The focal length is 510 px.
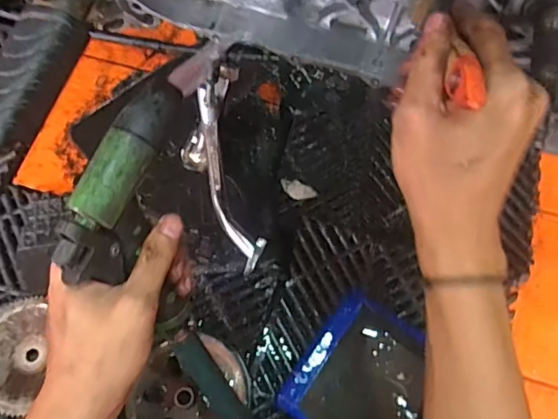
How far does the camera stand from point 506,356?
0.863 feet

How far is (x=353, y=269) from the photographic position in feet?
1.86

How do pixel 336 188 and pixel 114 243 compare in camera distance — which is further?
pixel 336 188

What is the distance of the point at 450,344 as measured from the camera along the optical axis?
0.27 metres

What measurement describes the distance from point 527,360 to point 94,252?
0.48 m

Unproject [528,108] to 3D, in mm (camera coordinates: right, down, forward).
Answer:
(132, -53, 267)

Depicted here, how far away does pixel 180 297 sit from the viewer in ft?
1.14

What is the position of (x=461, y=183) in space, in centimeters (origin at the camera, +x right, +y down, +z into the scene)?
(9.7, -1.4, 26.9)

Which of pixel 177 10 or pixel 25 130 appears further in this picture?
pixel 177 10

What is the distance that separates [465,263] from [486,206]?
0.113 ft

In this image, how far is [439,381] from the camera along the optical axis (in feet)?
0.90

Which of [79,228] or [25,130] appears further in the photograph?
[79,228]

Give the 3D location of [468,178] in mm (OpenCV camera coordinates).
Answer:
(101, -16, 269)

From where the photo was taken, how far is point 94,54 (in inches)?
27.03

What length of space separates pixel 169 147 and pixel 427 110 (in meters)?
0.40

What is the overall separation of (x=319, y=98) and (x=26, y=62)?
0.46 m

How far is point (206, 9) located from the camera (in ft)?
1.38

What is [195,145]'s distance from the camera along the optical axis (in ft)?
2.01

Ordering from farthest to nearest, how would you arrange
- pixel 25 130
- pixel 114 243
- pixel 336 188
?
pixel 336 188, pixel 114 243, pixel 25 130

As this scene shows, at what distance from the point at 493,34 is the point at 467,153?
0.07 metres

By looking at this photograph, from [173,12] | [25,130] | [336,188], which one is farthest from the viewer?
[336,188]

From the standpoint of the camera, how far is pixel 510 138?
0.27 meters

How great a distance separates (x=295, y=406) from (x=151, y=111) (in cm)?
31.0
